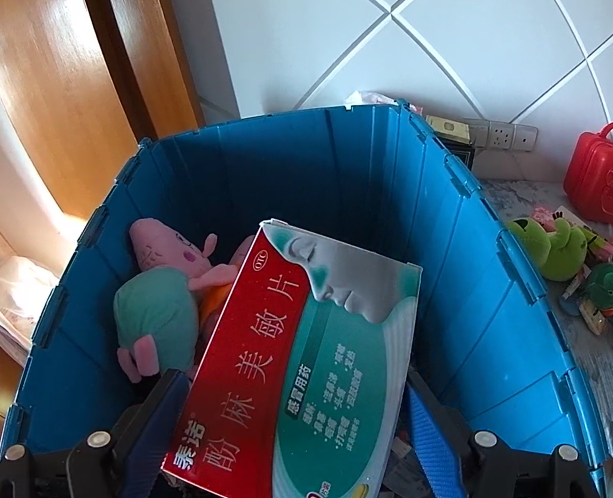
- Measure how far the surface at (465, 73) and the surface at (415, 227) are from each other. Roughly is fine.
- ~52 centimetres
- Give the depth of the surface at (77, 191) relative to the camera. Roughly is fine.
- ~62 centimetres
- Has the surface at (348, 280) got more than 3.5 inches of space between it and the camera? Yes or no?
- Yes
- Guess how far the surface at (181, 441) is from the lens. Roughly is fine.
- ~8 centimetres
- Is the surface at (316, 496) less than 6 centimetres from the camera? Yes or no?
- No
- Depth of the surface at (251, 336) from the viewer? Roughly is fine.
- ~11 centimetres
